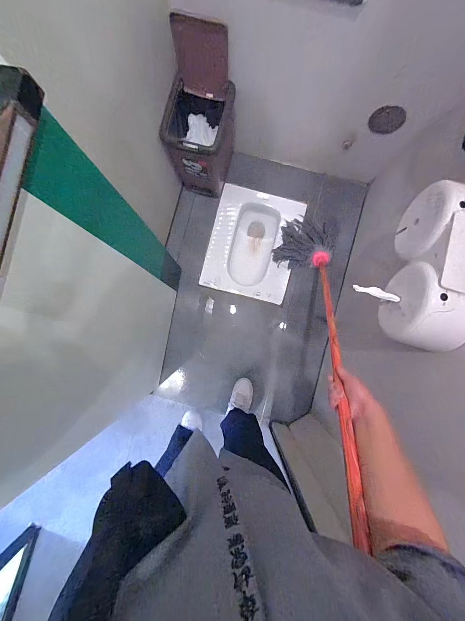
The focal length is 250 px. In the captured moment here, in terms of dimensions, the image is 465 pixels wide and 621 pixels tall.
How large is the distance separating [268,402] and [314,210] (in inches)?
35.85

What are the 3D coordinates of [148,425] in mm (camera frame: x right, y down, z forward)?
(-427, 585, 1275)

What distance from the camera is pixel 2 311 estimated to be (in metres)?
0.332

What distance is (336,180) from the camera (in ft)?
3.644

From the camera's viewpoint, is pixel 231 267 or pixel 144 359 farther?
pixel 231 267

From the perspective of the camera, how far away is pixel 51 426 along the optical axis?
454 millimetres

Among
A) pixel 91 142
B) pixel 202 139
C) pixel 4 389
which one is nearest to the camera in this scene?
pixel 4 389

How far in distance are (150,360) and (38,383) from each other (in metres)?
0.558

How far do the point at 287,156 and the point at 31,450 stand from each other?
1.307 metres

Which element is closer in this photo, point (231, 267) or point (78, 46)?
point (78, 46)

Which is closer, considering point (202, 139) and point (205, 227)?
point (202, 139)

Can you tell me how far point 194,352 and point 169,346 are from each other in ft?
0.396

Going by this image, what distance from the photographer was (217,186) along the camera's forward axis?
1.139 meters

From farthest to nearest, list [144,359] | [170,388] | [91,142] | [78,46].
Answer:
[170,388], [144,359], [91,142], [78,46]

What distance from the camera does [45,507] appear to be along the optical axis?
1202mm

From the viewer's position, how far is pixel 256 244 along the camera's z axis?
1253 millimetres

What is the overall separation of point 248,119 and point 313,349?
1.050 metres

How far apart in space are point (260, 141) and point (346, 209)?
0.492 metres

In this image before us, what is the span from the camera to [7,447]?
0.365 m

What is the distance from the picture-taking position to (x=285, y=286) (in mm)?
1183

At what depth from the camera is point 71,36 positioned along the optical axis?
0.532 metres

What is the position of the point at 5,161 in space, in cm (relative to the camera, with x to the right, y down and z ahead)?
(-24.4, -16.0, 26.8)

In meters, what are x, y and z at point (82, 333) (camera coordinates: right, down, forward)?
(-0.301, 0.046, 0.503)
